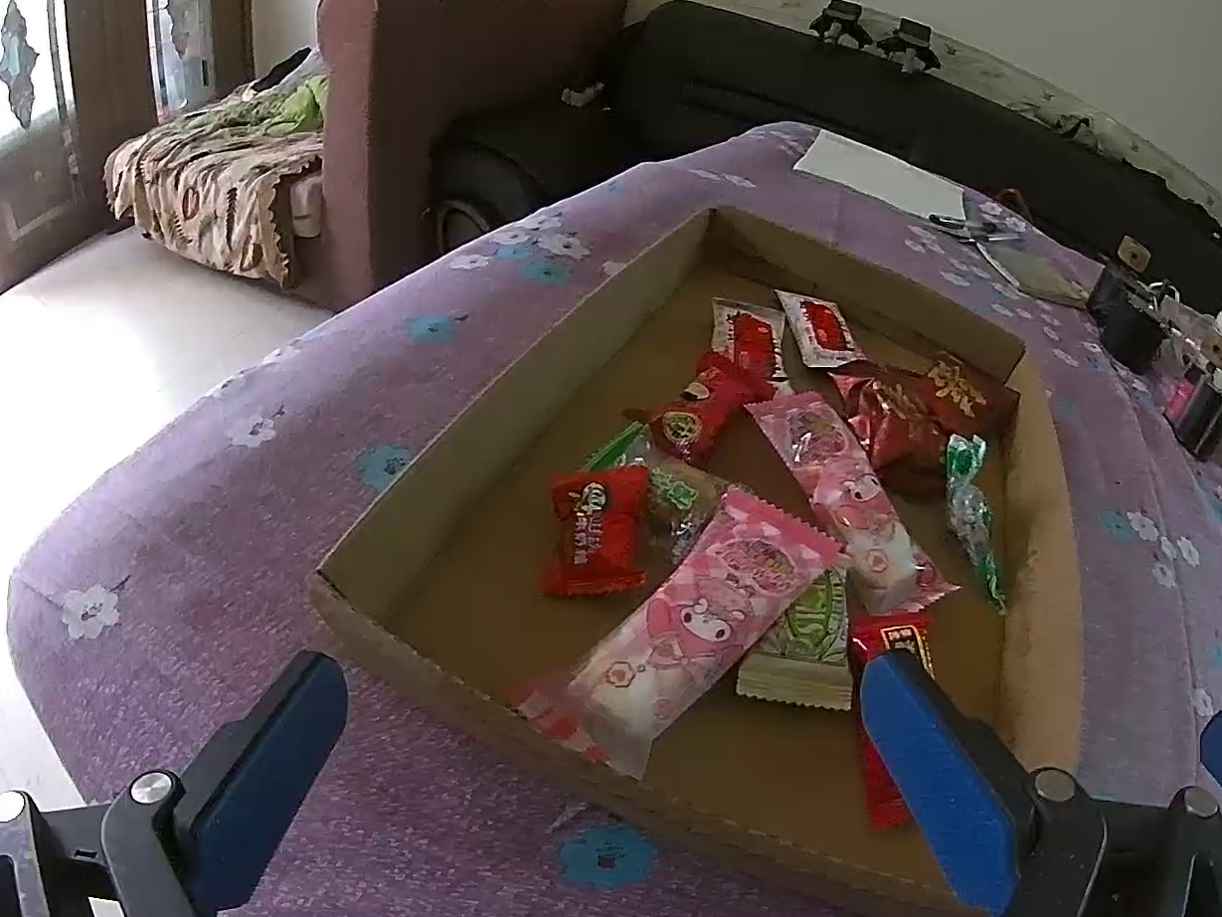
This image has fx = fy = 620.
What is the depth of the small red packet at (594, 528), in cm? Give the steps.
True size ≈ 3.8 cm
Edges: (591, 594), (597, 471)
Size in pixels = √((597 - 591)² + (594 - 471)²) = 123 px
Distance from the camera = focal length × true size / size in pixels = 620 × 3.8 / 123 = 19.2 cm
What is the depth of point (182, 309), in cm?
148.1
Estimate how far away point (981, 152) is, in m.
1.135
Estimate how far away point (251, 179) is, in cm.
130.6
